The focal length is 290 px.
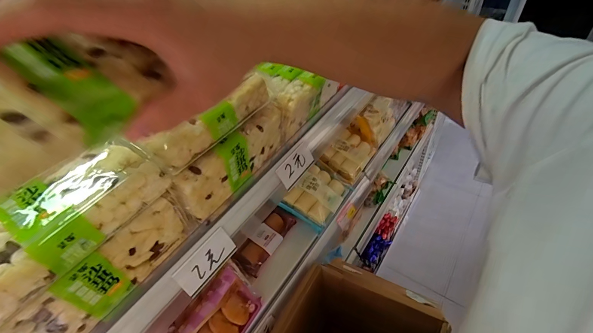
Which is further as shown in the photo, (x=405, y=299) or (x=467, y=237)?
(x=467, y=237)

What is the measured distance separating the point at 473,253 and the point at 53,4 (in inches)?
71.57

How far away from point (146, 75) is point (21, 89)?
67 mm

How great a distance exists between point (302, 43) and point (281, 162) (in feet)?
0.606

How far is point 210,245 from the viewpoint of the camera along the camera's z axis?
1.040 ft

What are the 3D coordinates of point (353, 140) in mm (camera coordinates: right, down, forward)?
(151, -69, 760)

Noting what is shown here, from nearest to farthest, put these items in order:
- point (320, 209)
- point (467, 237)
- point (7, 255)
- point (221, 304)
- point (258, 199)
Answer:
point (7, 255) → point (258, 199) → point (221, 304) → point (320, 209) → point (467, 237)

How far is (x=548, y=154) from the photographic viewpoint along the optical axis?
24.4 cm

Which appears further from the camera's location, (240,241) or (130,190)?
(240,241)

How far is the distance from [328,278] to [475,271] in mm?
1281

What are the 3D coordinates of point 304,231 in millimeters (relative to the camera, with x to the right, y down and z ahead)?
(19, 146, 637)

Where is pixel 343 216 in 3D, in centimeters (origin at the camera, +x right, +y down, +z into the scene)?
(11.1, 11.7, 67.4)

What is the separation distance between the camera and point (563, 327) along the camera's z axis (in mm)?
195

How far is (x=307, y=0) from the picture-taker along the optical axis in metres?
0.212

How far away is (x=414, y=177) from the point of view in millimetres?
1705

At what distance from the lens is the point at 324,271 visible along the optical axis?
581mm

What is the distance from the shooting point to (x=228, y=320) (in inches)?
19.02

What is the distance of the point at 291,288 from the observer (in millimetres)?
568

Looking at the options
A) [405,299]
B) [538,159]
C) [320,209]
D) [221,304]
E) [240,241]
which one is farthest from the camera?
[320,209]

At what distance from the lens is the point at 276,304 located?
0.544 metres

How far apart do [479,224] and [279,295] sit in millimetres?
1389

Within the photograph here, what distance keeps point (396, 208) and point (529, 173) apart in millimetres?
1317

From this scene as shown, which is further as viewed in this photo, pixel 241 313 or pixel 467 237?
pixel 467 237
